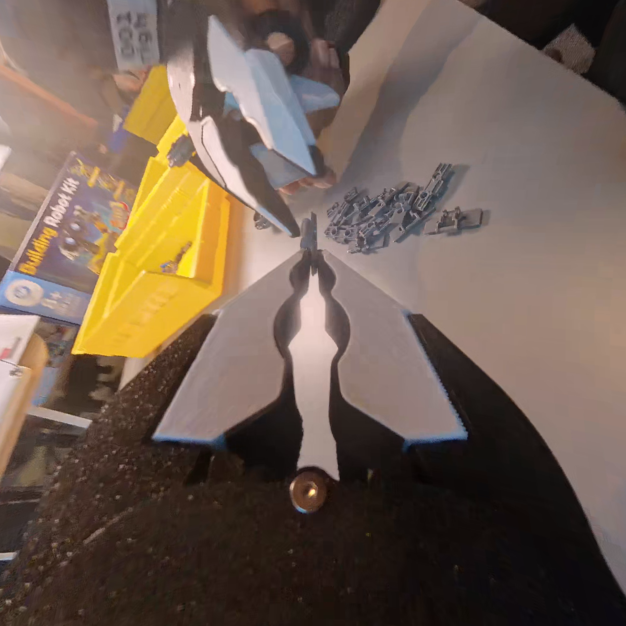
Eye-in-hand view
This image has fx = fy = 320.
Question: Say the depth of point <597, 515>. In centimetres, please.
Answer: 12.9 cm.

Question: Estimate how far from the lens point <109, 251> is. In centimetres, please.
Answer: 65.0 cm.

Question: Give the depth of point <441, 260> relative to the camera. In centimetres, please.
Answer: 21.0 cm.

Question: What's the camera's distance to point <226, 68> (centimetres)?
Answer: 15.2 cm.

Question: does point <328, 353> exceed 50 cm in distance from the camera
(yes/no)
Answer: No.

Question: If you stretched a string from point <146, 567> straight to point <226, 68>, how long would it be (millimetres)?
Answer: 190 mm.

